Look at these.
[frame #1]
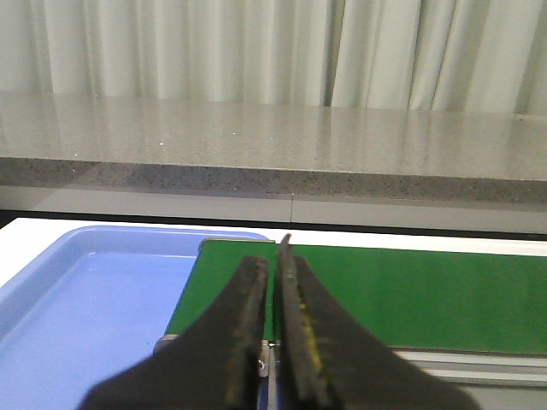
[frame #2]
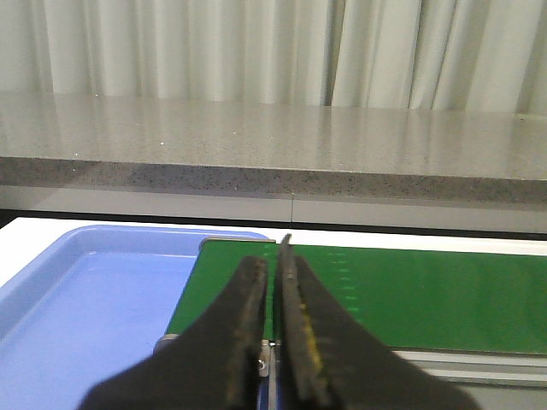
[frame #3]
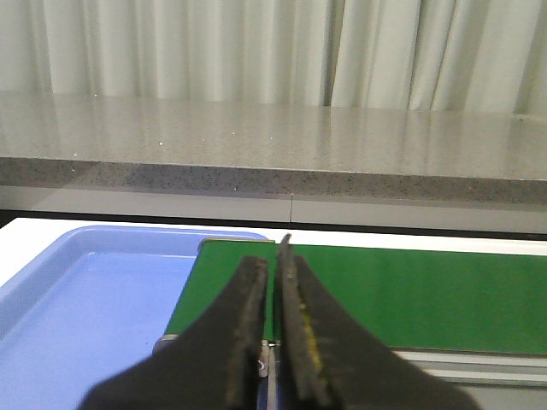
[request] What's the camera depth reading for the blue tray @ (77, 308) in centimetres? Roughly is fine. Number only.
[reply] 43
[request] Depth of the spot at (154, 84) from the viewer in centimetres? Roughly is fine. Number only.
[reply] 120
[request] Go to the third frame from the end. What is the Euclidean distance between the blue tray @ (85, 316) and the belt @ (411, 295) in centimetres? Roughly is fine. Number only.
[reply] 31
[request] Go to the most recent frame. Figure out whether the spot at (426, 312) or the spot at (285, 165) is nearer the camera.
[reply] spot at (426, 312)
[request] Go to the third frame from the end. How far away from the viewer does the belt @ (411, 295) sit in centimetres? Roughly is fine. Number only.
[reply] 36
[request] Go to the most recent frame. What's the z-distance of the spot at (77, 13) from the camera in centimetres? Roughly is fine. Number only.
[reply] 113
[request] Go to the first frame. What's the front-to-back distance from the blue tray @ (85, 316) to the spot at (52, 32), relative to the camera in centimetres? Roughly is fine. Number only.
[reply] 70
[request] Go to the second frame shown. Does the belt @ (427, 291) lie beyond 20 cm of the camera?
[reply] Yes
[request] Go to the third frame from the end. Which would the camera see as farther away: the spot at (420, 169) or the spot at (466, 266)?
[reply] spot at (420, 169)
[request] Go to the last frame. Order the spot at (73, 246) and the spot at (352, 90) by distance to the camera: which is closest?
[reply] spot at (73, 246)
